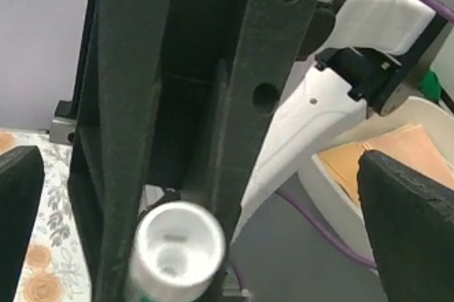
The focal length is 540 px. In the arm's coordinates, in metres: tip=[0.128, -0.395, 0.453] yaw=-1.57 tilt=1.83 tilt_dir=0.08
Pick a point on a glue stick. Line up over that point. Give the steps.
Glue stick: at (178, 250)
Where the gripper would land: (193, 171)
Error right in the image ≈ -0.005 m
Error up in the image ≈ -0.035 m
Image right, in the arm's axes = (cos(yaw), sin(yaw)) = (cos(-1.57), sin(-1.57)) = (0.001, -1.000)
Image up, in the arm's axes = (-sin(yaw), cos(yaw)) = (1.000, 0.001)
Move = error right × image right + error up × image up = -0.005 × (0.001, -1.000) + (-0.035) × (1.000, 0.001) = (-0.035, 0.005) m
Goal = tip + move = (0.128, -0.395) + (-0.035, 0.005) = (0.093, -0.390) m
Distance to move = √((-0.035)² + 0.005²) = 0.035 m
Lined up already (within 0.02 m)? 0.035 ≥ 0.02, so no
